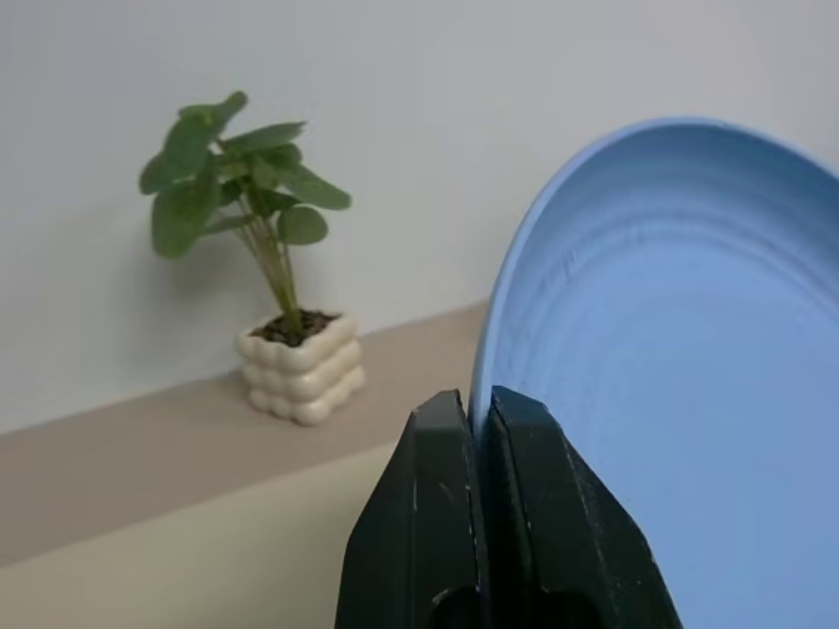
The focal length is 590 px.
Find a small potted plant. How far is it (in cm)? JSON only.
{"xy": [248, 186], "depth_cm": 48.2}
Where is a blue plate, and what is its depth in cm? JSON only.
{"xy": [692, 297], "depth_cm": 15.9}
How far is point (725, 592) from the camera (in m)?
0.127
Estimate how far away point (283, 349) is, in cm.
51.2
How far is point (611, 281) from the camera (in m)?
0.147
